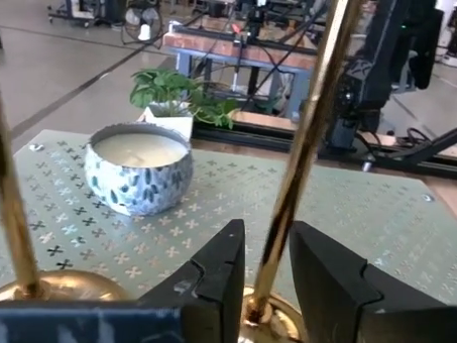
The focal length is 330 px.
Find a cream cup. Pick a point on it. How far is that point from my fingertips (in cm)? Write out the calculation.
Where the fingertips would meet: pixel (269, 241), depth ≈ 11.0 cm
Cream cup: pixel (138, 166), depth ≈ 18.4 cm
Ahead = object depth − fingertip depth = 18.4 − 11.0 = 7.4 cm
Right of the fingertips ≈ -6.7 cm
Down from the fingertips ≈ -2.9 cm
Total distance = √(ahead² + right² + down²) = √(7.4² + (-6.7)² + (-2.9)²) = 10.4 cm
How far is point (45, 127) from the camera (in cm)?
234.4
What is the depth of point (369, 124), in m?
0.640
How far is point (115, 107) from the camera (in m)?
2.842
